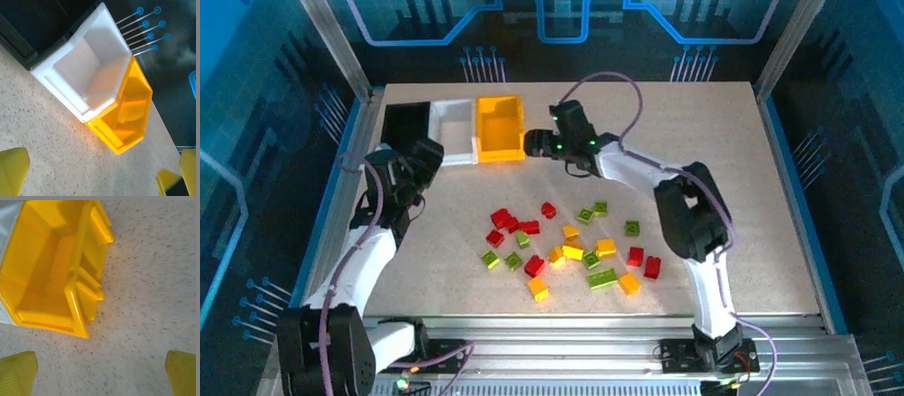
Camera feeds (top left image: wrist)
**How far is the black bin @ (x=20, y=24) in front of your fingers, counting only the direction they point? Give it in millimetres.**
198

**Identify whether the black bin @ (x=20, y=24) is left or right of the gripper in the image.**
left

